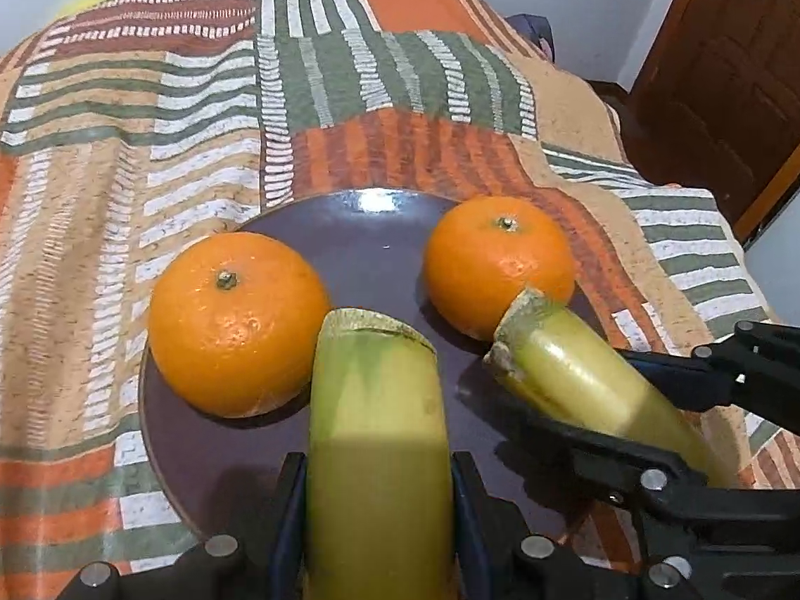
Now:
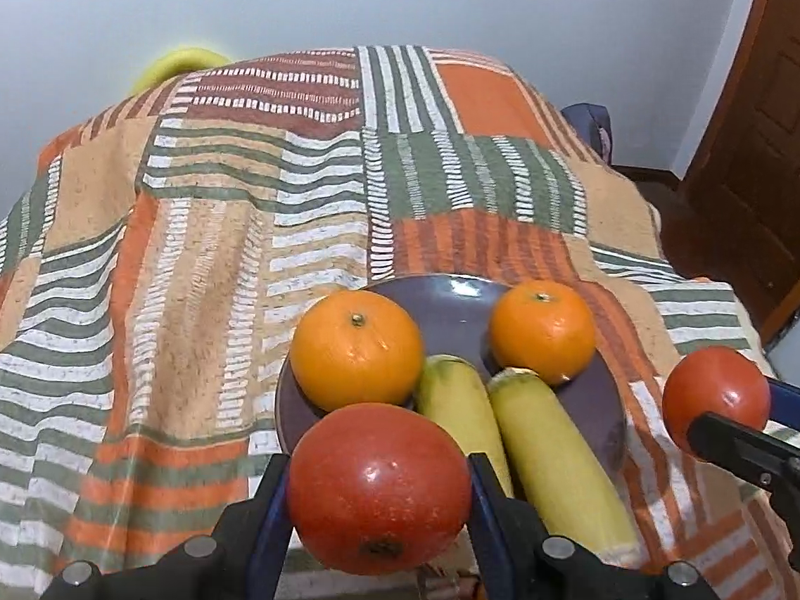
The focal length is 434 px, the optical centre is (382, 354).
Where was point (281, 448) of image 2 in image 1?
[147, 454]
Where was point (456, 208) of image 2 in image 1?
[372, 109]
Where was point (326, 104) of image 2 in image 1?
[216, 18]
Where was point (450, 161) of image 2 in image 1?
[364, 59]
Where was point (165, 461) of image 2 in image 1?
[34, 481]
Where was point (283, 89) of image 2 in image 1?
[168, 11]
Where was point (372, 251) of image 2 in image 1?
[266, 172]
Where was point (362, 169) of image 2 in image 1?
[254, 79]
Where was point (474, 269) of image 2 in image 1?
[399, 180]
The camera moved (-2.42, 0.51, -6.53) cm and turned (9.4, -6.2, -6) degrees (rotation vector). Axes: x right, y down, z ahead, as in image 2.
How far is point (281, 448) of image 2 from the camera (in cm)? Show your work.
In image 1: (147, 454)
Lens distortion: too large to triangulate
Depth ≈ 20.9 cm
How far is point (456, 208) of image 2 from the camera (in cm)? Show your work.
In image 1: (372, 109)
Lens distortion: too large to triangulate
Depth ≈ 32.8 cm
